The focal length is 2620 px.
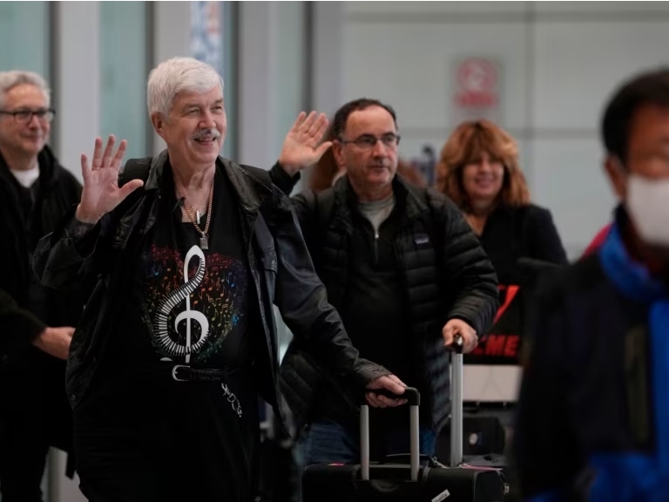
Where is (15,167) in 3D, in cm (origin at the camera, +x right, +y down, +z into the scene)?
(-124, -32, 1017)

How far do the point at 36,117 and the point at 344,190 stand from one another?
5.11 ft

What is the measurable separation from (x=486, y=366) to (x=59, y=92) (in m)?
2.96

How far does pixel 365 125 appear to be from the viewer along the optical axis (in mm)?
9211

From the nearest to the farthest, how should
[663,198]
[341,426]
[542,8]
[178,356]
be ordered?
[663,198] < [178,356] < [341,426] < [542,8]

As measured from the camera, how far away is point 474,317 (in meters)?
8.71

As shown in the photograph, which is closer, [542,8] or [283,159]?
[283,159]

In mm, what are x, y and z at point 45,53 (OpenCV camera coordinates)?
(-1476, -1009, 13384)

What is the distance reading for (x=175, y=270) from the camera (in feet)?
23.7

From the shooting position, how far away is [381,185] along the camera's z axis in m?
9.08

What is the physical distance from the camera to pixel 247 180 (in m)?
7.64

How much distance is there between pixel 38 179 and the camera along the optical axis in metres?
10.2

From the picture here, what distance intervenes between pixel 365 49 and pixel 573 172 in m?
2.85

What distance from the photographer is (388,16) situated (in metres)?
30.8

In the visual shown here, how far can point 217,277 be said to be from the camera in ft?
23.8

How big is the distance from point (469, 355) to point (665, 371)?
24.8 feet

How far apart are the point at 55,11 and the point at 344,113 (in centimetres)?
434

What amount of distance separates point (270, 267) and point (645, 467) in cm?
334

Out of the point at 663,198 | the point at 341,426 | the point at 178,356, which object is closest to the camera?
the point at 663,198

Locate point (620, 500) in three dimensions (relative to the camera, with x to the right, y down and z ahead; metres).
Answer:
(0.47, 0.41, 4.27)

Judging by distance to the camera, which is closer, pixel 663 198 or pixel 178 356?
pixel 663 198

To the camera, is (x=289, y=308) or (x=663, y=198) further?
(x=289, y=308)

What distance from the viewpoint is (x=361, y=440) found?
7.85 m
